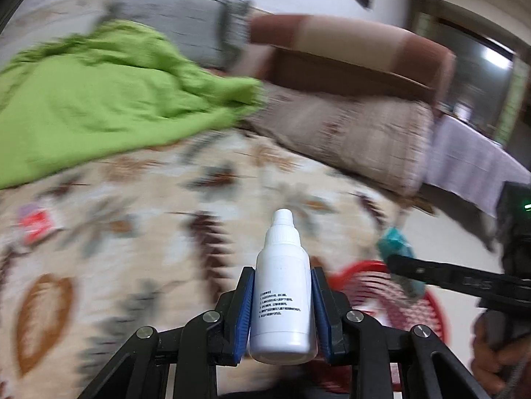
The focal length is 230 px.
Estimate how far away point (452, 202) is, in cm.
184.4
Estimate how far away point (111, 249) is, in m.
0.245
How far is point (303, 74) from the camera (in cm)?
80.6
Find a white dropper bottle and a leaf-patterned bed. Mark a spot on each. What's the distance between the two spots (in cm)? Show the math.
White dropper bottle: pixel (283, 294), depth: about 9.2 cm
Leaf-patterned bed: pixel (146, 206), depth: about 33.0 cm
Offset across the image: about 23.8 cm
Depth offset = 33.0 - 9.2 = 23.8 cm
Total distance = sqrt(offset across the image^2 + depth offset^2) = sqrt(23.8^2 + 23.8^2) = 33.7 cm
